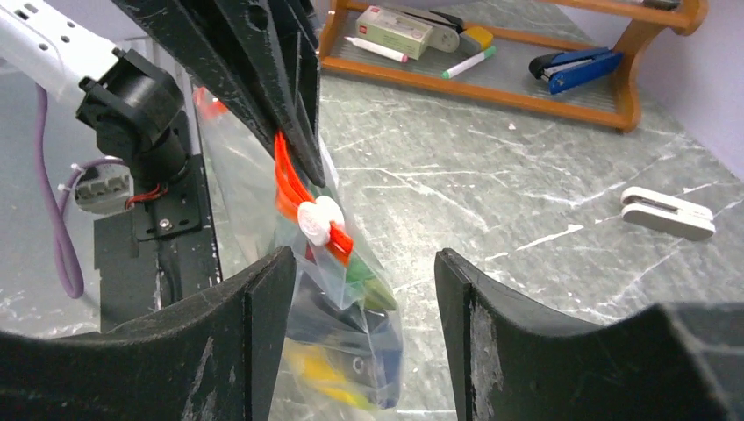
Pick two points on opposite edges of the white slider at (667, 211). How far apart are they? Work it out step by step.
Real size: about 4.4 cm
Opposite edges: (662, 231), (672, 198)
Size in the image = sqrt((672 - 662)^2 + (231 - 198)^2) = 34 px
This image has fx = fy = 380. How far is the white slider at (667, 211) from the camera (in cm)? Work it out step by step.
Distance = focal length * real size / size in the image = 380 * 4.4 / 34 = 49.2 cm
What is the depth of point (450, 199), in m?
0.49
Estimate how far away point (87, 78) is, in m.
0.33
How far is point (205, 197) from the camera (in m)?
0.46
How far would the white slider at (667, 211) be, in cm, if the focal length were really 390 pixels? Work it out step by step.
Distance = focal length * real size / size in the image = 390 * 4.4 / 34 = 50.5 cm
